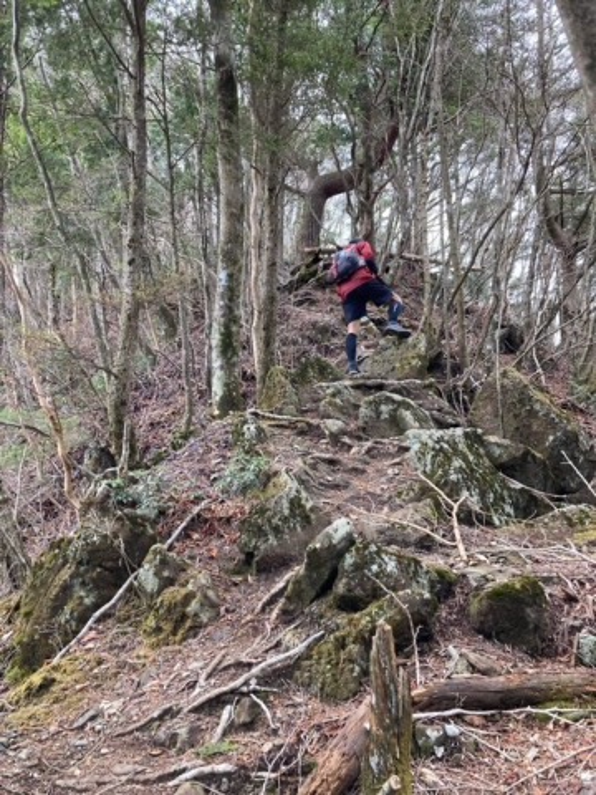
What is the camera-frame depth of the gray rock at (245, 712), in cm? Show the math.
Opposite edges: (245, 696), (245, 728)
True span across the view ≈ 16.8 cm
Span in the image = 728 - 696 = 32 px
Focal length ≈ 630 px
Depth = focal length * true span / span in the image = 630 * 16.8 / 32 = 330.8 cm
